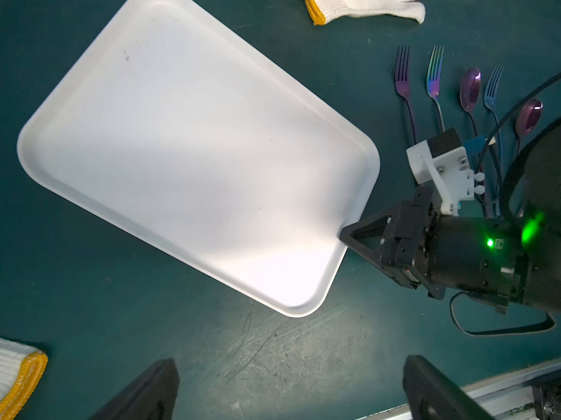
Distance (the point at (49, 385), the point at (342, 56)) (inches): 17.0
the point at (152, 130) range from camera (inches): 9.5
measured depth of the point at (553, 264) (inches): 5.3
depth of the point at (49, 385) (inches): 7.8
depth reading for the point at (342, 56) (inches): 12.0
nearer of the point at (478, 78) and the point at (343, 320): point at (343, 320)
